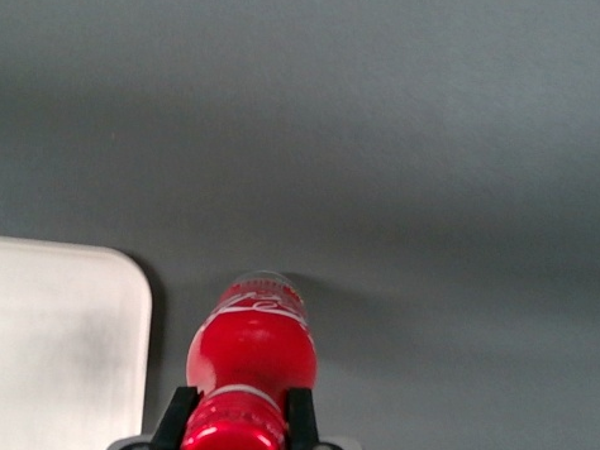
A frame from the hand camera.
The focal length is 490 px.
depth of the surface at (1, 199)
Somewhere near 30.9 centimeters.
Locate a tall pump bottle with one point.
This image doesn't seem to have a tall pump bottle in it.
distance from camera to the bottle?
Maybe 15.8 centimeters.
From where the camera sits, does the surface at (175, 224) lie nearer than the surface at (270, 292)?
Nope.
